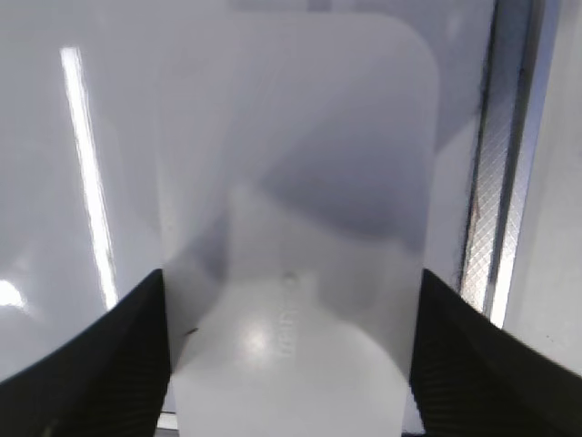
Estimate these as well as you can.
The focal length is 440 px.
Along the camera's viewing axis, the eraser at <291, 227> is 10 centimetres out.
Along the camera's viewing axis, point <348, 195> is 10 centimetres out.
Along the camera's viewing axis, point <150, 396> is 10 centimetres out.
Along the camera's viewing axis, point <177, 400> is 12 centimetres out.
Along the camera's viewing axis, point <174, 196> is 10 centimetres out.
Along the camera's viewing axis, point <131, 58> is 16 centimetres out.
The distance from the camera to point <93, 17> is 16 centimetres.
